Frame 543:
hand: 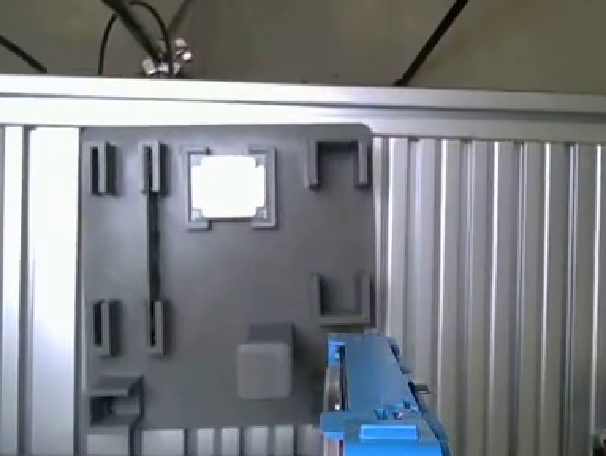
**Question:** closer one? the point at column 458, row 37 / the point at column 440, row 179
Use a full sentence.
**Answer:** The point at column 458, row 37 and the point at column 440, row 179 differ in depth, and the closer of them is the point at column 440, row 179.

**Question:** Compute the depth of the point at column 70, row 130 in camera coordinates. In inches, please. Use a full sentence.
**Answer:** Looking through the camera, the point at column 70, row 130 is about 17.8 in away.

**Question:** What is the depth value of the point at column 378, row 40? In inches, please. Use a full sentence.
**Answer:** From the lens, the point at column 378, row 40 is about 51.0 in away.

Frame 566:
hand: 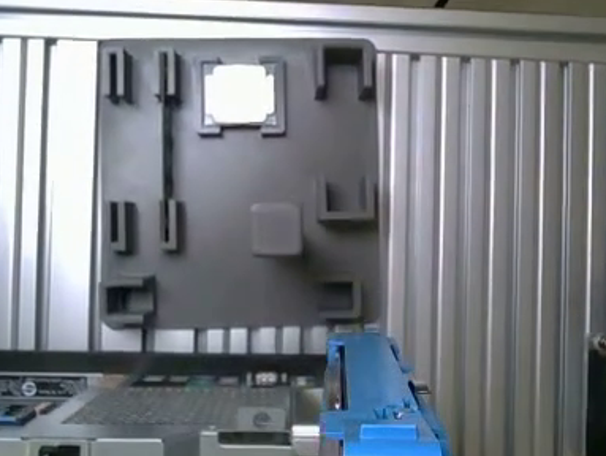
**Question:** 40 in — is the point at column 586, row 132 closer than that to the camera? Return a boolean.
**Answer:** True

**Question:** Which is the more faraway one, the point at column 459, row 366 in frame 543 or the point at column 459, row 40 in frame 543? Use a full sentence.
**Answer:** Of the point at column 459, row 366 in frame 543 and the point at column 459, row 40 in frame 543, the one farther from the camera is the point at column 459, row 40 in frame 543.

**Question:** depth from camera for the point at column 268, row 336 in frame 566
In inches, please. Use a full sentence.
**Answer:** The camera depth at the point at column 268, row 336 in frame 566 is 18.6 in.

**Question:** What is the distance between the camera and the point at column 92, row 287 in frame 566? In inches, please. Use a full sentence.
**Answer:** The depth of the point at column 92, row 287 in frame 566 is 18.4 in.

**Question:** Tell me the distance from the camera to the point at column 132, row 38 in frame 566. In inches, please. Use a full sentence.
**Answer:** The camera depth at the point at column 132, row 38 in frame 566 is 18.5 in.

